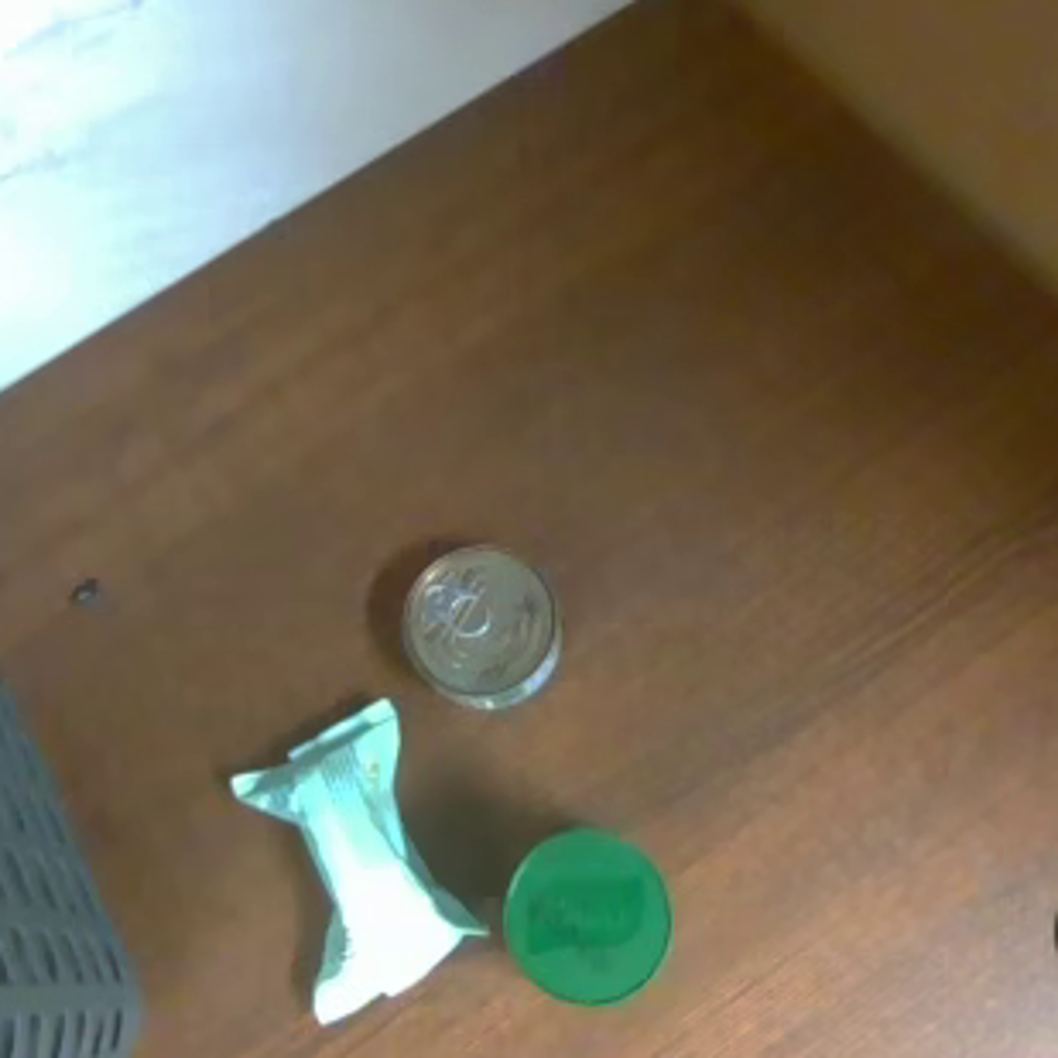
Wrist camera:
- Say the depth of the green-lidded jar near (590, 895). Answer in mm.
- About 436 millimeters from the camera.
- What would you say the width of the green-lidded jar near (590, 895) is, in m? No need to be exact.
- Around 0.06 meters across.
